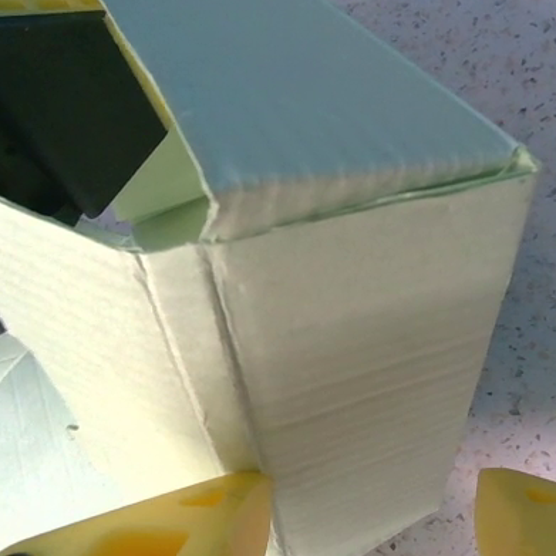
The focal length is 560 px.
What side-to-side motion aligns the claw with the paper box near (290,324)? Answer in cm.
1.1 cm to the left
